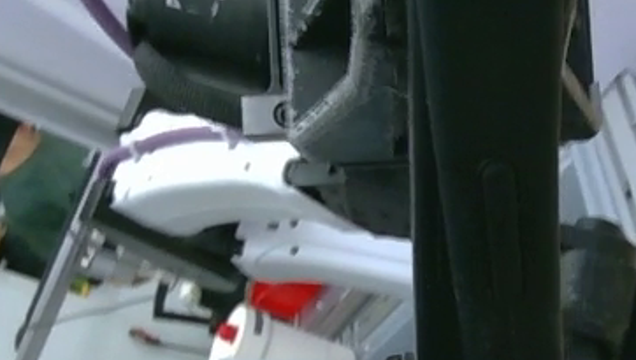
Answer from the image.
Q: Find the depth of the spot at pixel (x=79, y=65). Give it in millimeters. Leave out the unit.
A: 775
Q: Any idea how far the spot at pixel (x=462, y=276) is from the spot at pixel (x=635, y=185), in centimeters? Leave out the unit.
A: 60.6
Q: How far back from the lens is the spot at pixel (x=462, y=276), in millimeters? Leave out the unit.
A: 83
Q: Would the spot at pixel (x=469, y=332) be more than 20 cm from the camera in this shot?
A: no
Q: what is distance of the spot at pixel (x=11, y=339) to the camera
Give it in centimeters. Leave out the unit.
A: 276.6
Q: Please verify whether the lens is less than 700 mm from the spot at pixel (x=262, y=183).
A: yes
